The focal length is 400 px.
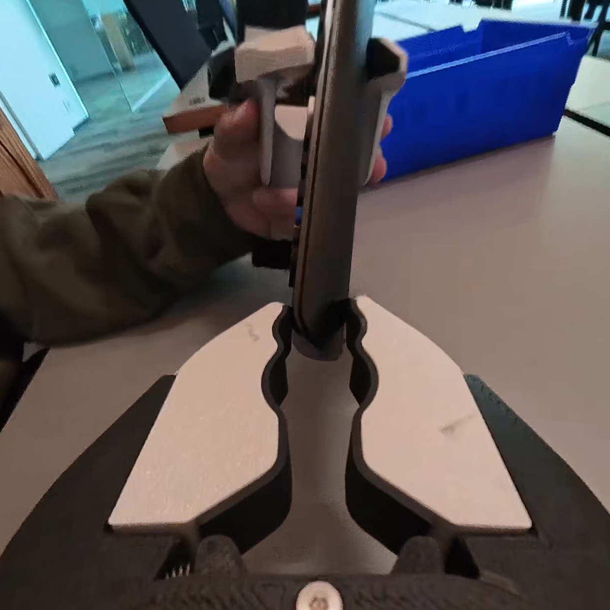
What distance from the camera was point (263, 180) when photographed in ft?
0.678

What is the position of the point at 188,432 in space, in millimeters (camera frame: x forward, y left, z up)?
(78, 23, -26)

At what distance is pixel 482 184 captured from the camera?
0.419 metres

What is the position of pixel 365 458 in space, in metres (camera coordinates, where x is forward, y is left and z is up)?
(0.072, -0.011, -0.029)

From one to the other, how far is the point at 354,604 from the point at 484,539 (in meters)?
0.024

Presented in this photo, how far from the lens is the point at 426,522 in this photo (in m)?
0.061

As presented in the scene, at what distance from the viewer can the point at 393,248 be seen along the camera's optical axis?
35.8 cm

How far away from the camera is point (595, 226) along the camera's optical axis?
1.062ft

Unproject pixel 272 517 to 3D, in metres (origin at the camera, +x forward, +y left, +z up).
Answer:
(0.072, 0.006, -0.040)

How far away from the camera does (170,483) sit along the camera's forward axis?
6.8cm

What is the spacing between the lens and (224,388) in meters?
0.089

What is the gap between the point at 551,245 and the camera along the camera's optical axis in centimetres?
31.8

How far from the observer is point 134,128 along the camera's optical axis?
4.300 m

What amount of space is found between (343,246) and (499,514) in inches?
3.49
